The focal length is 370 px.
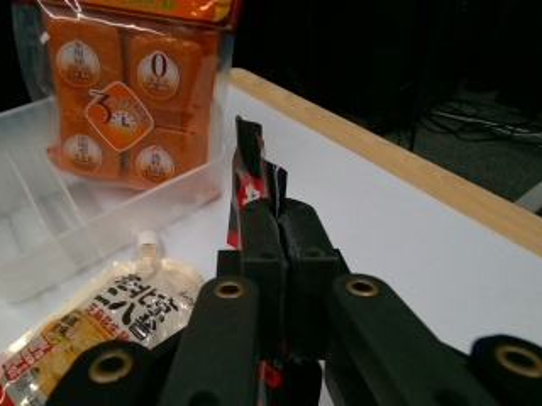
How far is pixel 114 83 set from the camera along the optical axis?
301 millimetres

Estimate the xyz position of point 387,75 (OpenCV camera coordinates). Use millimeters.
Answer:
(474, -527, 1552)

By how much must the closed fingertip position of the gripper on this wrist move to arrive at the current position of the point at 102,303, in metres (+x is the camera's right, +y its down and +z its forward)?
(-0.121, 0.066, 0.143)

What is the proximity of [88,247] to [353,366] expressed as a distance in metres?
0.27

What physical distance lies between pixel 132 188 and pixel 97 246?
0.247 feet

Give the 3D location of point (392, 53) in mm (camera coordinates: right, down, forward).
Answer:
(476, -594, 1490)

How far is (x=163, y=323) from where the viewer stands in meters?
0.25

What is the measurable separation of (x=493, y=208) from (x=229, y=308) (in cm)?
37.8

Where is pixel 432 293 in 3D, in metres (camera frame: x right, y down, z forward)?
(0.121, 0.068, 0.286)

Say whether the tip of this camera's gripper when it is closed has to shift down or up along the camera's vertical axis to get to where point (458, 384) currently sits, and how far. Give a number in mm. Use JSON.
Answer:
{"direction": "down", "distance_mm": 17}

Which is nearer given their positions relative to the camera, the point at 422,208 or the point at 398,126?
the point at 422,208

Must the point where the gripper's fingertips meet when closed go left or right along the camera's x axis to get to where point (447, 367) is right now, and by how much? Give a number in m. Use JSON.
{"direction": "right", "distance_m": 0.024}

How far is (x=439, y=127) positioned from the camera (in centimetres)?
176.2

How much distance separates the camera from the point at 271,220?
95mm

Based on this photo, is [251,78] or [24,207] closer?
[24,207]

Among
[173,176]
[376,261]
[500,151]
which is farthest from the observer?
[500,151]

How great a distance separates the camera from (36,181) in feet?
1.16

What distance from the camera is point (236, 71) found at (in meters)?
0.64

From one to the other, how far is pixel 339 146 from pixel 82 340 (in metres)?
0.32

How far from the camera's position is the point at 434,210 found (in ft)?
1.16

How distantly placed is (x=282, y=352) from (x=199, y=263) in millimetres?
234

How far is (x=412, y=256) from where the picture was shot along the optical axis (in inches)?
12.31

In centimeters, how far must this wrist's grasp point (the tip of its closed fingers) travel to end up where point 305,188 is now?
26.8

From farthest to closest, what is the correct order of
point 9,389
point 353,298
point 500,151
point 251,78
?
point 500,151, point 251,78, point 9,389, point 353,298

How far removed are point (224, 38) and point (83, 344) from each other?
0.820 feet

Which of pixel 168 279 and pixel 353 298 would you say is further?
pixel 168 279

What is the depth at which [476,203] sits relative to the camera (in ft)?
1.23
